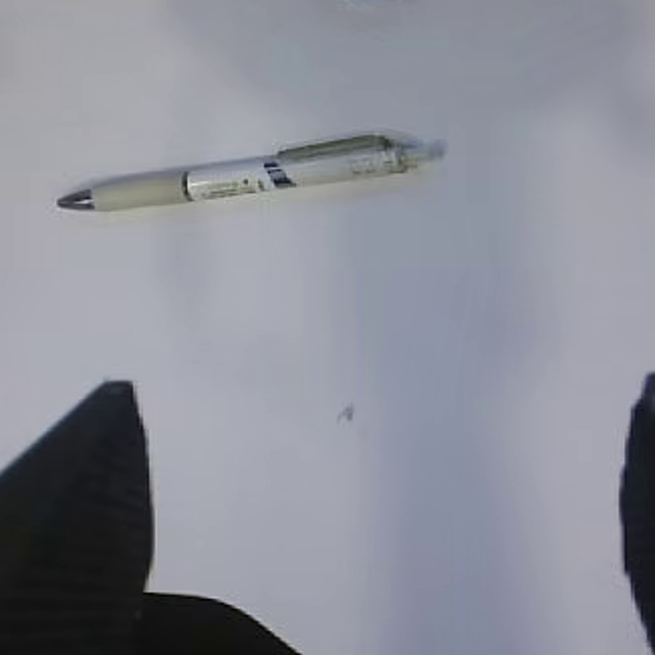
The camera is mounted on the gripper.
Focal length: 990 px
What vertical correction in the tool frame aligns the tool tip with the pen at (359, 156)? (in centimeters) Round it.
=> 6 centimeters down
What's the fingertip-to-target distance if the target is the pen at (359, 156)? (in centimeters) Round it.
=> approximately 25 centimeters
